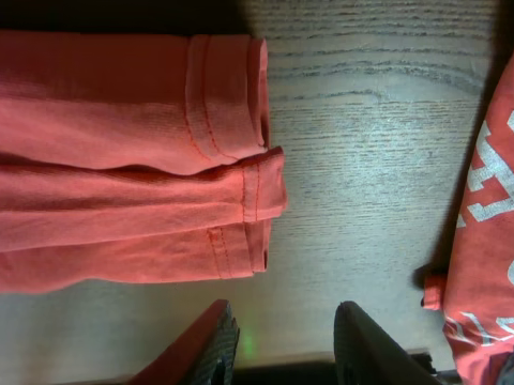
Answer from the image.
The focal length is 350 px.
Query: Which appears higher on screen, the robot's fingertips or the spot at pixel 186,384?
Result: the robot's fingertips
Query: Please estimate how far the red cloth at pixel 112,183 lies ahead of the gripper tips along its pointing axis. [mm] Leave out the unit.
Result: 52
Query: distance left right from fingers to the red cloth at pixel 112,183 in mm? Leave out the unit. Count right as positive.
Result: -66
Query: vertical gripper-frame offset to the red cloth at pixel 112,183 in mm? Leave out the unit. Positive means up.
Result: 18
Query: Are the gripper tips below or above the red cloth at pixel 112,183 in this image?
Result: below
